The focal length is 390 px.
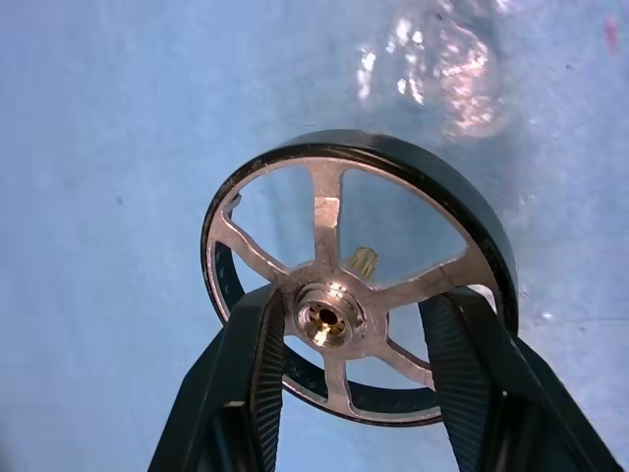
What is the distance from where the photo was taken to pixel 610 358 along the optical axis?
0.164 meters

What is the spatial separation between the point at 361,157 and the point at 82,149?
23.6 cm

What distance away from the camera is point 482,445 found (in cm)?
6.7

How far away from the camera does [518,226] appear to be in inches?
6.27

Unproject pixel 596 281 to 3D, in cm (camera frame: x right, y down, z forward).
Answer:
(11.5, 1.8, 15.7)

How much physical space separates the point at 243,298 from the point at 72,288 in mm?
259

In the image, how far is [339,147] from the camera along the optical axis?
8.1 cm

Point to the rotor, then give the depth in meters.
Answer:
(358, 285), 0.094 meters

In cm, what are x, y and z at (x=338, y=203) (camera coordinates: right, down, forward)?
(0.5, -0.8, 8.9)

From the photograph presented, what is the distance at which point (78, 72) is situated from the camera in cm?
23.0

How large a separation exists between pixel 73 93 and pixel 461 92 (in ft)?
0.743

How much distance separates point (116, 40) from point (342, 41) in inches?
5.34

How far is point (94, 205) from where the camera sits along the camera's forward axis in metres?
0.257

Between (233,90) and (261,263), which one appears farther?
(233,90)

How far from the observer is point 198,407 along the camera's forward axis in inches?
2.48

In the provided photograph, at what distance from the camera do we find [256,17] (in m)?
0.178

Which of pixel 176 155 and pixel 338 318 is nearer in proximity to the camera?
pixel 338 318
